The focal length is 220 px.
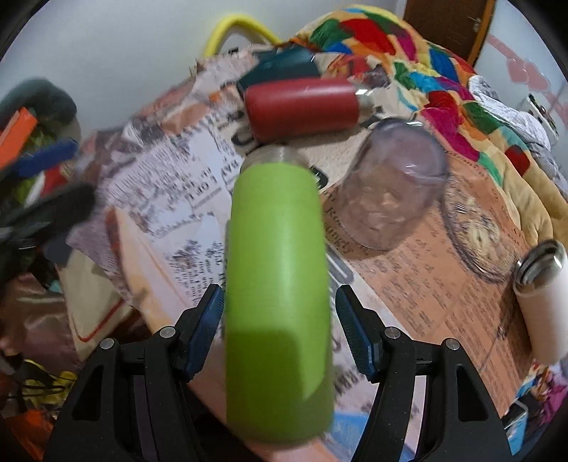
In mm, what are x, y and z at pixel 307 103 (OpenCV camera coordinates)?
(28, -121, 175)

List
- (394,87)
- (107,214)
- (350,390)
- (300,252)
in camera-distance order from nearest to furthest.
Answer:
(300,252) → (350,390) → (107,214) → (394,87)

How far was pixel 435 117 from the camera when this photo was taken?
0.32 m

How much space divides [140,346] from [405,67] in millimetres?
769

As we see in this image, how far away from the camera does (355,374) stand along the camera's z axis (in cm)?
13.3

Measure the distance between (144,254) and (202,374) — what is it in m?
0.12

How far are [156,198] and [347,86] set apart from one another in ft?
0.74

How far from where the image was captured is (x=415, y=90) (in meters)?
0.41

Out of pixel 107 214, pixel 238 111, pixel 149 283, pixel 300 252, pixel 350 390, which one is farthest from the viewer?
pixel 238 111

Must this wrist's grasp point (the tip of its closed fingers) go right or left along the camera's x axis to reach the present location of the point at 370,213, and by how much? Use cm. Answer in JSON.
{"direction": "right", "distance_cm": 6.0}

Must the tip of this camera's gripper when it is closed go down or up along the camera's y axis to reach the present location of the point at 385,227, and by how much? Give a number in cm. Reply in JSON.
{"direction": "up", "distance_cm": 4.1}

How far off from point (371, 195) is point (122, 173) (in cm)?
31.9

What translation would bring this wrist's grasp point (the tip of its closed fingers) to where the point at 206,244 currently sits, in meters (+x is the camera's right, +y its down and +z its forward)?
(-0.062, -0.029, 0.052)

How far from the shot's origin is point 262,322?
0.320ft

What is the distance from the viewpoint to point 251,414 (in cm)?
7.6

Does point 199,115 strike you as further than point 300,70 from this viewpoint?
Yes

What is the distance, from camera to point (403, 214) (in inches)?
4.74

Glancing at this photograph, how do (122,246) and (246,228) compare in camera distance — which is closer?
(246,228)

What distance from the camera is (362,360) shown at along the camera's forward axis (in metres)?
0.07

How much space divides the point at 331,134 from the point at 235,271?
0.18 metres

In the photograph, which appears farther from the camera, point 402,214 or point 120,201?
point 120,201

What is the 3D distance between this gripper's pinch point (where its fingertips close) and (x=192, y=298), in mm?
80

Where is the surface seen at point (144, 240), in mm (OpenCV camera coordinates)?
(-131, 5, 189)

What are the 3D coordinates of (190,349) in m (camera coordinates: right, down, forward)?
(-0.032, 0.042, 0.069)

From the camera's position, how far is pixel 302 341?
9.0 centimetres

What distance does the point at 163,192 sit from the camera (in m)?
0.21

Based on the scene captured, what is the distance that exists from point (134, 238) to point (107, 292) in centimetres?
35.4
